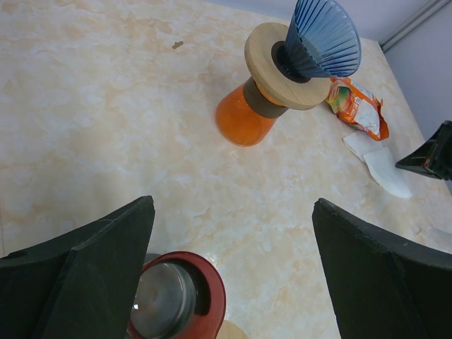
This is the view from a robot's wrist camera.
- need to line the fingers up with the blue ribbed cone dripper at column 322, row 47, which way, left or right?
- Right
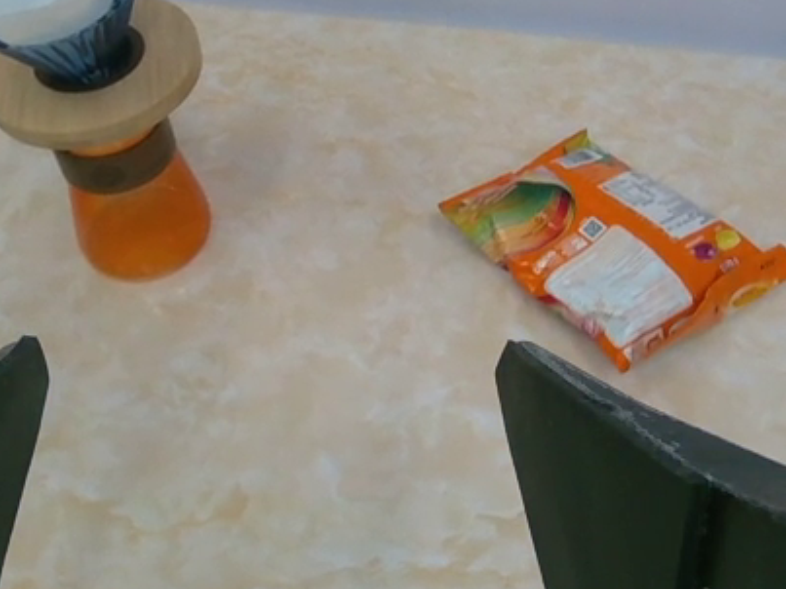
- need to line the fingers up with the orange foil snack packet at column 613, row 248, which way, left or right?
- Right
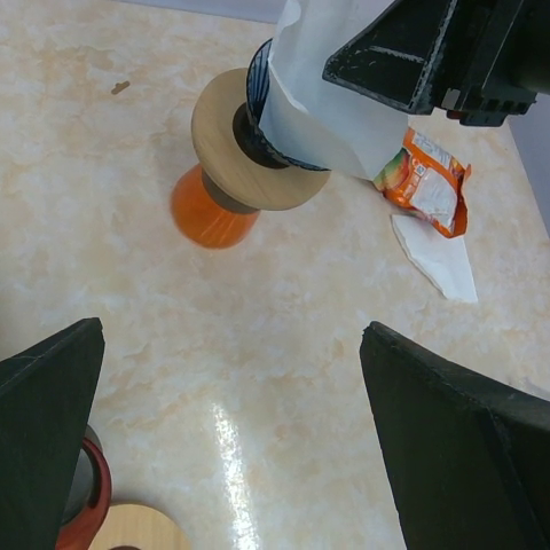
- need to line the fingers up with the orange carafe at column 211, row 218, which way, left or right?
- Left
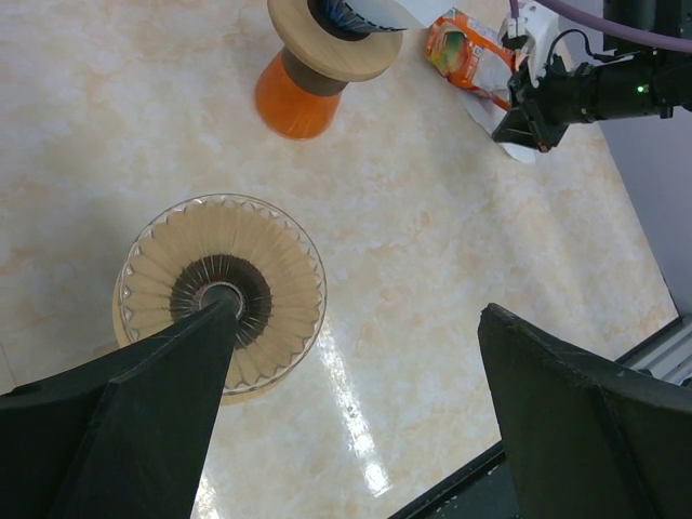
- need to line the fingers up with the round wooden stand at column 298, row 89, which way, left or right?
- Left
